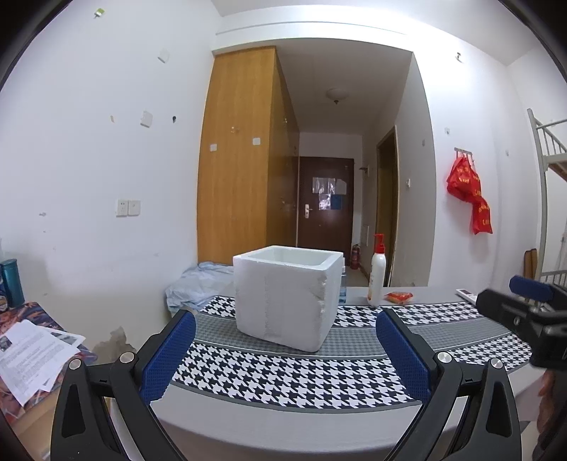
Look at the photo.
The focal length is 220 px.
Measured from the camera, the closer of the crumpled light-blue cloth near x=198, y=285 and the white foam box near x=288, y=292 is the white foam box.
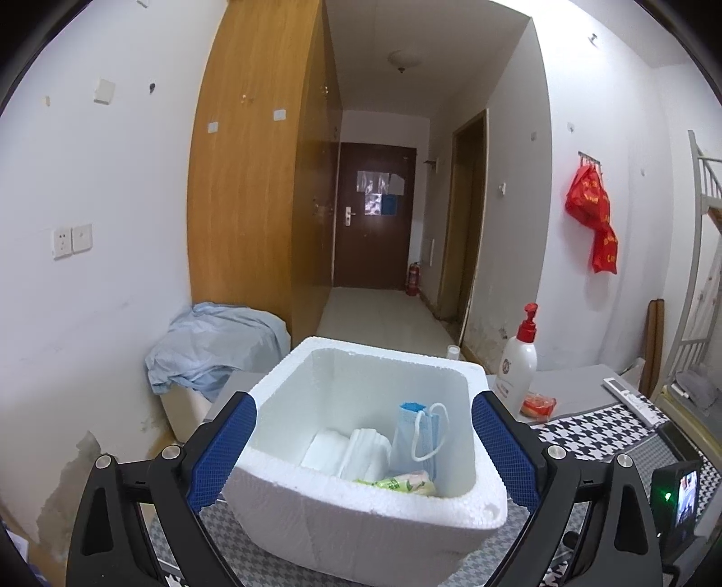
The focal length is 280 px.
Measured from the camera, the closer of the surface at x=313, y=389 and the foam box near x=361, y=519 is the foam box near x=361, y=519.
